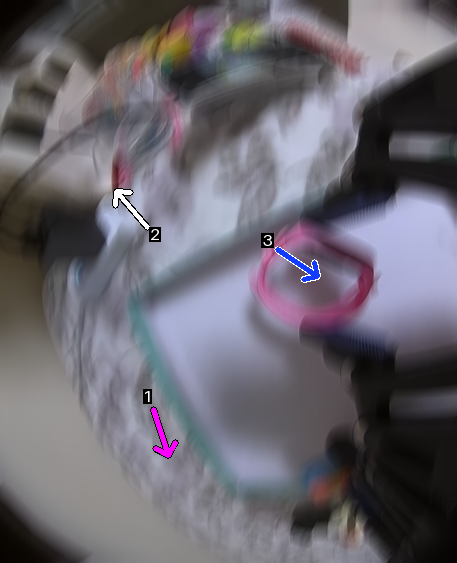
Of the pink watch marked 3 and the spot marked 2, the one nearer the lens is the pink watch marked 3.
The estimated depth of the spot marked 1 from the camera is 216 millimetres.
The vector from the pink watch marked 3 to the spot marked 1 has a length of 287 millimetres.
